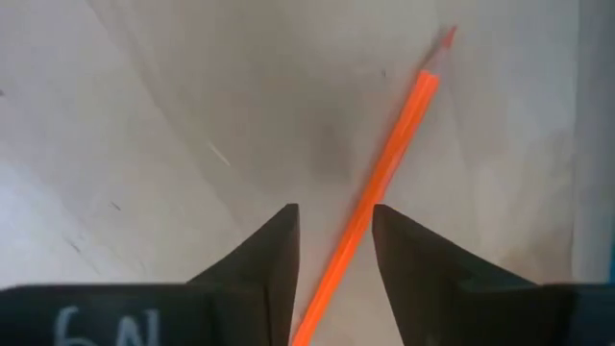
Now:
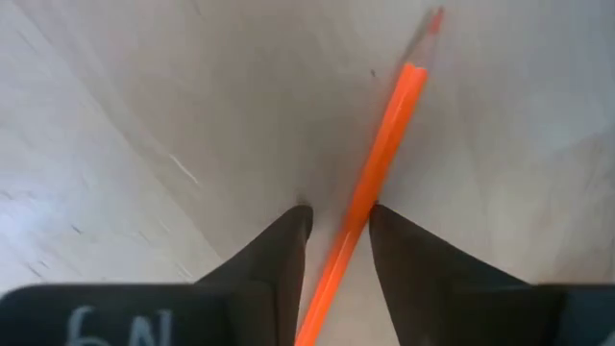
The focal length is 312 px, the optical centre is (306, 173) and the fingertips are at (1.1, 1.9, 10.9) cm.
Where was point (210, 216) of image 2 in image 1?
[237, 196]
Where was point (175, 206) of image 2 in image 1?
[207, 185]
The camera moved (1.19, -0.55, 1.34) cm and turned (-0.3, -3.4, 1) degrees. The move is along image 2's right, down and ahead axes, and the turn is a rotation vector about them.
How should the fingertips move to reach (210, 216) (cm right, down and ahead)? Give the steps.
Match in image 1: (237, 196)
Lens distortion: small
Without the rotation = (237, 196) rotated by (0.3, 3.4, -1) degrees = (257, 195)
Parallax in x = 257 − 210 = 47 px
Pixels from centre = 257 − 306 = -49 px
Depth = (focal length × move right − pixels from centre × move ahead) / parallax = (312 × 1.19 − (-49) × 1.34) / 47 = (371.28 − (-65.66)) / 47 = 436.94 / 47 = 9.3 cm
Right of the camera = (x − centre x) × depth / focal length = (210 − 306) × 9.3 / 312 = -2.9 cm
Down from the camera = (y − centre y) × depth / focal length = (216 − 173) × 9.3 / 312 = 1.3 cm
From the fingertips = (right, down, depth) − fingertips = (-2.9, 1.3, 9.3) − (1.1, 1.9, 10.9) = (-4.0, -0.6, -1.6) cm
Between the fingers? maybe
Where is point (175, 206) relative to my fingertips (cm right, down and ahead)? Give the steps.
Match in image 1: (207, 185)
Lens distortion: small
Without the rotation = (207, 185) rotated by (0.3, 3.4, -1) degrees = (227, 185)
Parallax in x = 227 − 175 = 52 px
Pixels from centre = 227 − 306 = -79 px
Depth = (focal length × move right − pixels from centre × move ahead) / parallax = (312 × 1.19 − (-79) × 1.34) / 52 = (371.28 − (-105.86)) / 52 = 477.14 / 52 = 9.2 cm
Right of the camera = (x − centre x) × depth / focal length = (175 − 306) × 9.2 / 312 = -3.9 cm
Down from the camera = (y − centre y) × depth / focal length = (206 − 173) × 9.2 / 312 = 1.0 cm
From the fingertips = (right, down, depth) − fingertips = (-3.9, 1.0, 9.2) − (1.1, 1.9, 10.9) = (-5.0, -0.9, -1.7) cm
Between the fingers? maybe
